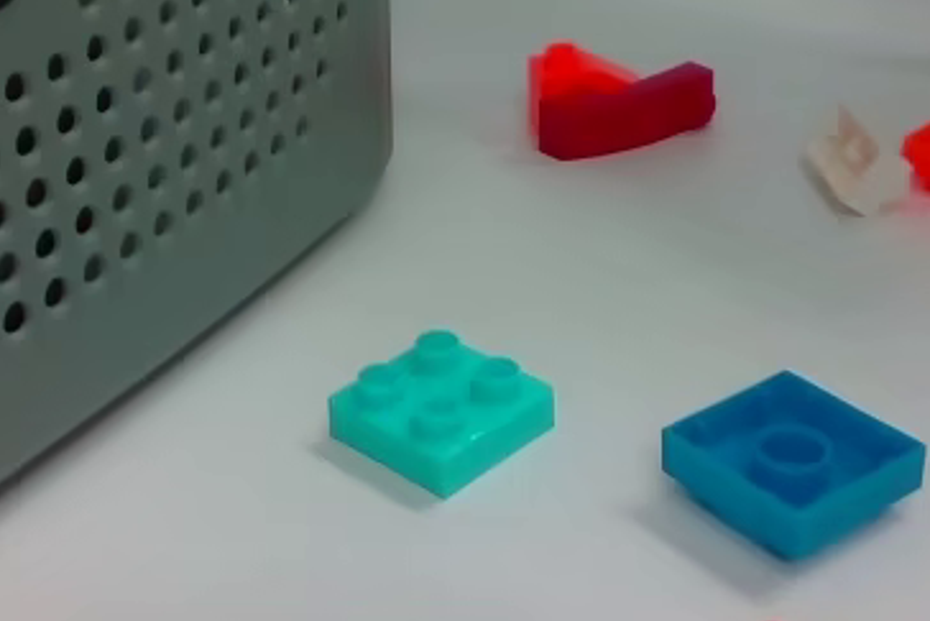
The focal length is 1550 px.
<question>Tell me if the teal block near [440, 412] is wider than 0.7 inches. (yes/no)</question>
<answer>Yes</answer>
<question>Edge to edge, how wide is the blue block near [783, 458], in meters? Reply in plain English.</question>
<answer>To fit around the blue block near [783, 458], the fingers should spread 0.033 meters.</answer>
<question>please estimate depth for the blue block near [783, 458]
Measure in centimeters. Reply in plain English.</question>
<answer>In camera coordinates, the blue block near [783, 458] has a depth of 27.8 centimeters.</answer>
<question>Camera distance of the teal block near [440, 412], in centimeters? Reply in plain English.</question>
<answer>From the viewpoint of this photo, the teal block near [440, 412] is 29.1 centimeters away.</answer>
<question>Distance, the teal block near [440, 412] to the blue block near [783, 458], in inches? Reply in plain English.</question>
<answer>The direct distance between the teal block near [440, 412] and the blue block near [783, 458] works out to 2.4 inches.</answer>
